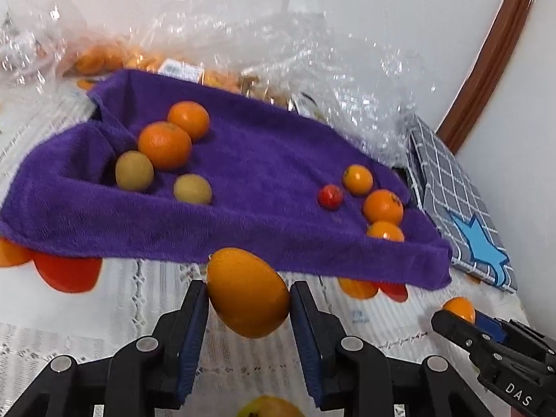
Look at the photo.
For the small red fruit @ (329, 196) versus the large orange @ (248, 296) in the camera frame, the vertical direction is up.
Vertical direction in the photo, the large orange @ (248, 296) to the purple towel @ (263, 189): up.
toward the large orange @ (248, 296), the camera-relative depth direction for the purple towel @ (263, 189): closer
